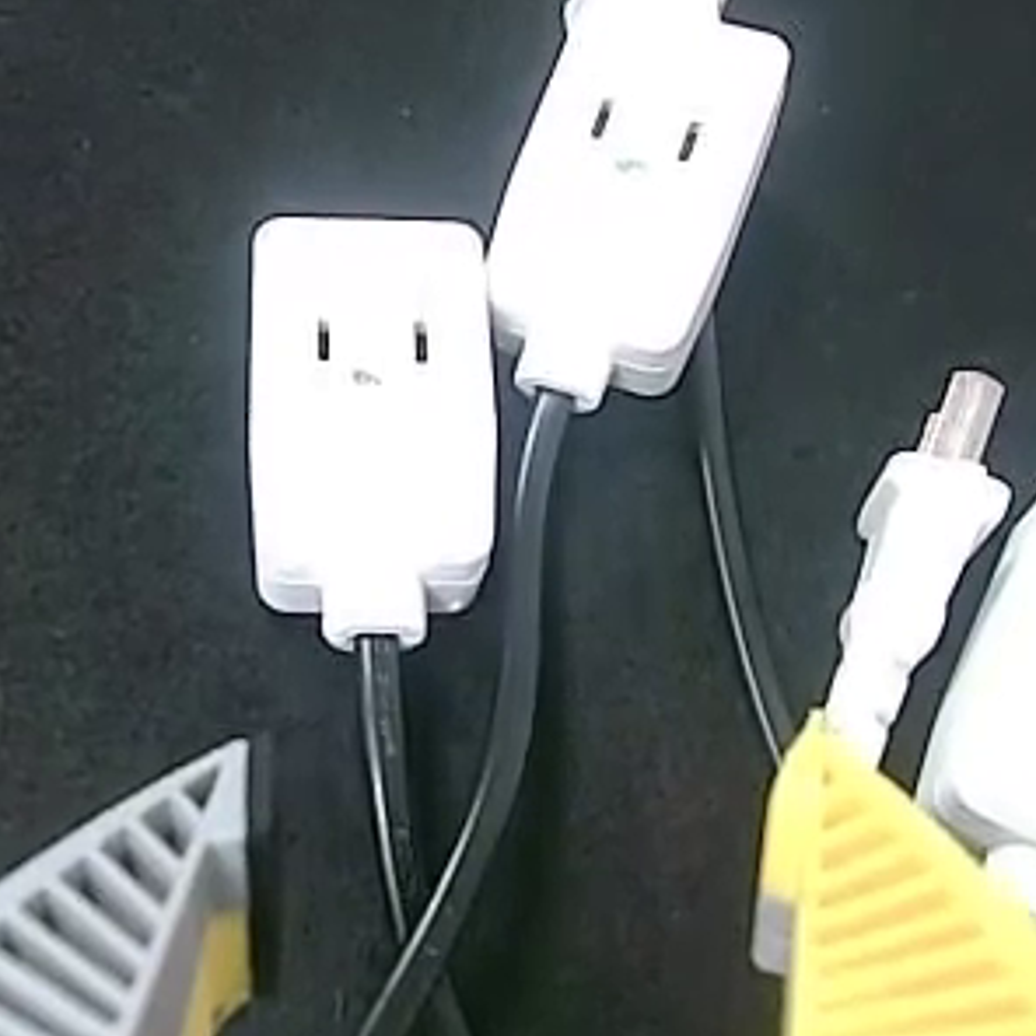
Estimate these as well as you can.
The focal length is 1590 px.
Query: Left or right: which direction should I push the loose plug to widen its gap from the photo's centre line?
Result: Right
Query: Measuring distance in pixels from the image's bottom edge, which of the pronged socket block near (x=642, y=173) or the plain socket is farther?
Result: The pronged socket block
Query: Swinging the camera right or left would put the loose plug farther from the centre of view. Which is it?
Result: Left
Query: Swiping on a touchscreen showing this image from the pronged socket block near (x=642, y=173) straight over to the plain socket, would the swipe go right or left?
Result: Left
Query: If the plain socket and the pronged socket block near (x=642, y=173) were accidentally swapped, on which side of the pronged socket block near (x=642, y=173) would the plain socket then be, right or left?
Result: Right
